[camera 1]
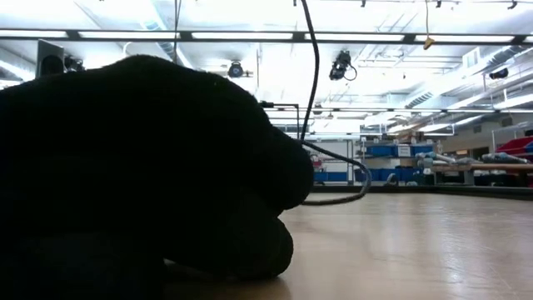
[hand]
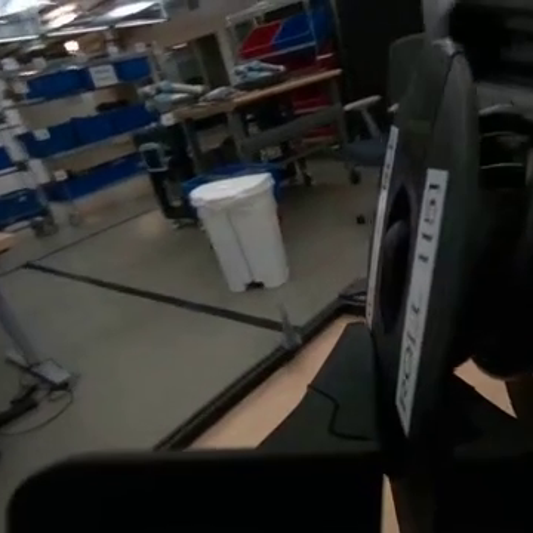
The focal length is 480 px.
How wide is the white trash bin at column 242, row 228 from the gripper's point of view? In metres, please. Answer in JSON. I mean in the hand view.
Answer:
{"estimate_m": 0.40}
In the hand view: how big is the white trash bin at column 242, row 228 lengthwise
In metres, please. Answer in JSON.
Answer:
{"estimate_m": 0.62}
